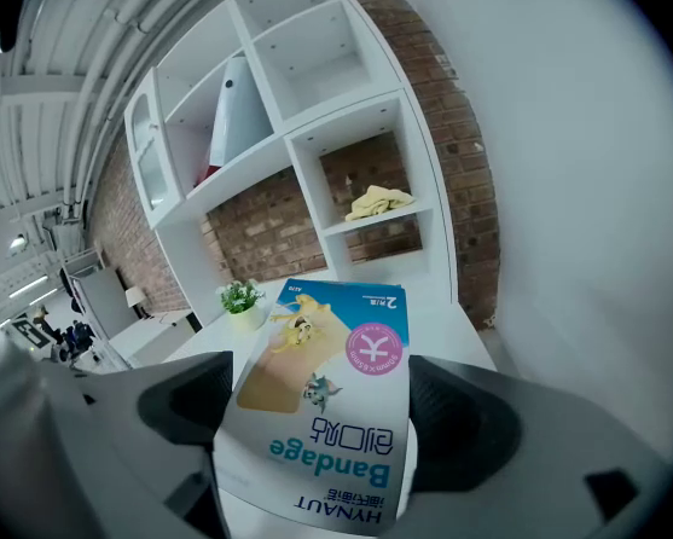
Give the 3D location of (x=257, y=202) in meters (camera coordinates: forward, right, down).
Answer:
(0.762, -0.358, -0.311)

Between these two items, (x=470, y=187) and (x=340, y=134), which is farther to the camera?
(x=470, y=187)

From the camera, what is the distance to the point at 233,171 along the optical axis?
1.460 feet

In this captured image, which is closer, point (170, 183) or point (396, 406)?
point (396, 406)

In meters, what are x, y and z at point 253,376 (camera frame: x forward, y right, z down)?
(0.076, -0.040, 0.053)

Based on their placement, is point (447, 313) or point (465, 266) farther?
point (465, 266)

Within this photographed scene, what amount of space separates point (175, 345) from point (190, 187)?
111.8cm

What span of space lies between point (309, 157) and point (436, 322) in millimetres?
540

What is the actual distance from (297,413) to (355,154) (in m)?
0.74

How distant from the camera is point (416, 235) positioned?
0.69m

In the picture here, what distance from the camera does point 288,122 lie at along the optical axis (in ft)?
1.13

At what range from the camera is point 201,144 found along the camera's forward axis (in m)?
0.54

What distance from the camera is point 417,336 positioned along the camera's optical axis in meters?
0.37

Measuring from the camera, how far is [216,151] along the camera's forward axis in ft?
1.29

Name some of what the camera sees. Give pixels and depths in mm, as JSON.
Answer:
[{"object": "box", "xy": [324, 413], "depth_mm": 65}]

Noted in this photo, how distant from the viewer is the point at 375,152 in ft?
1.96

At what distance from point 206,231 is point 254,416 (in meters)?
1.13

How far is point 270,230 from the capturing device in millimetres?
805
